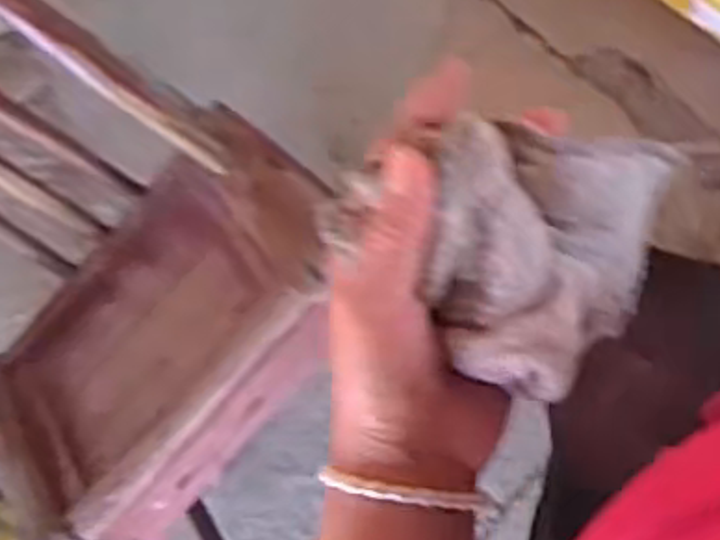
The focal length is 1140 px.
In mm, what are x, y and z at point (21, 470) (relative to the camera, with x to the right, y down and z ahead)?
(-319, 194, 1133)

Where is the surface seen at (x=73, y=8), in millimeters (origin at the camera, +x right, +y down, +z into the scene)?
(-330, -302, 1458)

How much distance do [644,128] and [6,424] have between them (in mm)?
720

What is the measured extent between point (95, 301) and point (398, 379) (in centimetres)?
80.0

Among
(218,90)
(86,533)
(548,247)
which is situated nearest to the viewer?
(548,247)

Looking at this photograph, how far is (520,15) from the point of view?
130.0cm

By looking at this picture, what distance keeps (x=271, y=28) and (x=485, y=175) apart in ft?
3.251

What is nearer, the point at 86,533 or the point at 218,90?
the point at 86,533

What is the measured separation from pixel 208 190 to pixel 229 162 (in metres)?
0.039

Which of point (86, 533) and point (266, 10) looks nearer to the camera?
point (86, 533)

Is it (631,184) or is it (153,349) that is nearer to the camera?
(631,184)

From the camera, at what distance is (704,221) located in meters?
1.203

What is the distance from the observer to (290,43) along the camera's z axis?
1336 millimetres

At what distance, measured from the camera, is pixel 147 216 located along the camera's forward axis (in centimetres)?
111.1

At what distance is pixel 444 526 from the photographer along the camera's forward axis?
0.401 m

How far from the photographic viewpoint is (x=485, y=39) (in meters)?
1.306

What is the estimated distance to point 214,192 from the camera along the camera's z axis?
3.455ft

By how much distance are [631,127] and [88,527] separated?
0.698 m

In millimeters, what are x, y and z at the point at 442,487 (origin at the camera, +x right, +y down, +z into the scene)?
(29, 77, 400)

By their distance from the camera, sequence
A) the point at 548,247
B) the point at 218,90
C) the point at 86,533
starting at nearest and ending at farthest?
the point at 548,247 → the point at 86,533 → the point at 218,90

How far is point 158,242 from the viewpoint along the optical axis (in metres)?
1.099

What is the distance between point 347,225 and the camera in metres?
0.406

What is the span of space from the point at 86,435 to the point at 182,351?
0.445 feet
